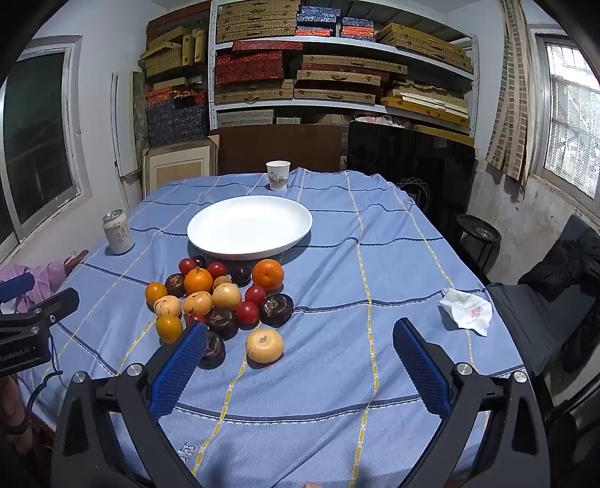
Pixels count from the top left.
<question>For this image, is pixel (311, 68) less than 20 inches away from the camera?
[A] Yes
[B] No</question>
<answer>B</answer>
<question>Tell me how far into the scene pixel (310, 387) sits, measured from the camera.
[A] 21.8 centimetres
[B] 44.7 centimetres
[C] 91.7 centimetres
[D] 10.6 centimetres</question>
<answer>A</answer>
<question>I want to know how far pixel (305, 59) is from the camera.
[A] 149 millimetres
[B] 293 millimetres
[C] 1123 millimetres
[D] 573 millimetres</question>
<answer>C</answer>
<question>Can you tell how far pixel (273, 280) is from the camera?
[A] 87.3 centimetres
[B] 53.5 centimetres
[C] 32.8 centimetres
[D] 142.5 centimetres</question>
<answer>C</answer>
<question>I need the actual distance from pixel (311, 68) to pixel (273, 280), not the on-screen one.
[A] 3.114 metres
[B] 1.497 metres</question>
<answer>B</answer>
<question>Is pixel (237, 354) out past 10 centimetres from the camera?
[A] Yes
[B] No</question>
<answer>A</answer>
